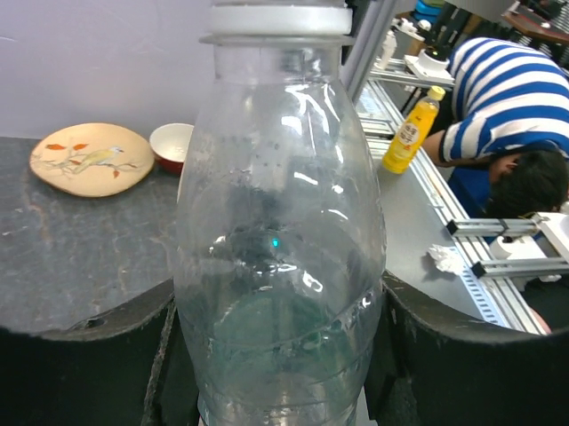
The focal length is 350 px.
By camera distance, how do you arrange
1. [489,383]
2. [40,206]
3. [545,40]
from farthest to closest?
[545,40], [40,206], [489,383]

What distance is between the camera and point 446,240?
0.766 metres

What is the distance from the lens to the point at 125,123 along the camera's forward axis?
2.421 ft

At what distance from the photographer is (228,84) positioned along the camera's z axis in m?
0.077

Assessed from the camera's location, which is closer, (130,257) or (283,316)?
(283,316)

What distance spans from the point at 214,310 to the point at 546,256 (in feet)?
3.162

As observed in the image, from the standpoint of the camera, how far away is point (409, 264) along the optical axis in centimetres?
68.9

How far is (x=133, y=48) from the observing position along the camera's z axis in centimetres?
62.8

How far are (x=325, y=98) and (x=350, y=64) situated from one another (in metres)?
0.734

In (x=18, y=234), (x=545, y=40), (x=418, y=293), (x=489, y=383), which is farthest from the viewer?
(x=545, y=40)

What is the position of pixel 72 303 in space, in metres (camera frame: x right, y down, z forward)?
(-0.304, 0.124, 0.481)

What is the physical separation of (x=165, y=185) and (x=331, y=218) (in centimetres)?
64.5

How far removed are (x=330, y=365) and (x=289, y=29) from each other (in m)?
0.073

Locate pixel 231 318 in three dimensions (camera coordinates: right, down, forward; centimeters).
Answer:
(-1.3, 2.3, 7.6)

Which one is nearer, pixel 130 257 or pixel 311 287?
pixel 311 287

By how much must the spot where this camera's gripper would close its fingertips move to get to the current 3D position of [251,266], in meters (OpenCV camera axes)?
(-0.007, -0.007, -0.075)

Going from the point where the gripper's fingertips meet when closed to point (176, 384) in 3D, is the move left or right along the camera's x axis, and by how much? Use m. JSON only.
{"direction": "left", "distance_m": 0.028}

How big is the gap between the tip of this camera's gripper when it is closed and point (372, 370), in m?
0.058

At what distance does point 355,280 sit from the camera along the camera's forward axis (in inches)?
3.25

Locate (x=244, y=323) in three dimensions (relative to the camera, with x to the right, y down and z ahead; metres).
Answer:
(-0.010, 0.024, 0.075)

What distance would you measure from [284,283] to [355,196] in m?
0.026

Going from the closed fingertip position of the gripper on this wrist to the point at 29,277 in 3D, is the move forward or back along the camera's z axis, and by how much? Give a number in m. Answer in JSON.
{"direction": "forward", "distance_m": 0.341}

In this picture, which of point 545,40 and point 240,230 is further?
point 545,40

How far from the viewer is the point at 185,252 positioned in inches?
3.32

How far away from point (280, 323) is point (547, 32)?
3571 millimetres

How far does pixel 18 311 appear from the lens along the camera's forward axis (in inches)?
18.00

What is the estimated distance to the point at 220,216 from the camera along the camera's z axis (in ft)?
0.251
